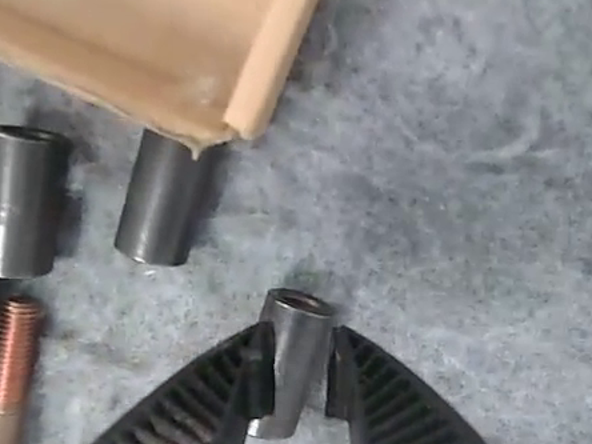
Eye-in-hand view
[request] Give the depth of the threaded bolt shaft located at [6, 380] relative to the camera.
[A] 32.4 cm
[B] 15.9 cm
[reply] B
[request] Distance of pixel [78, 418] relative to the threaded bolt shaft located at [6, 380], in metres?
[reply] 0.021 m
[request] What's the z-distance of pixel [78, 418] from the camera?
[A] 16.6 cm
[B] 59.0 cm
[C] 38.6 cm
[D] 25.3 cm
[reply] A
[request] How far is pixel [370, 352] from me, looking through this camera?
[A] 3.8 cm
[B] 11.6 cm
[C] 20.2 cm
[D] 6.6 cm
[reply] B
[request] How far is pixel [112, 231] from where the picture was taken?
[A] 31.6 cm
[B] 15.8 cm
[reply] B
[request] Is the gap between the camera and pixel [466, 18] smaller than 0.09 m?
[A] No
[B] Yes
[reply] A
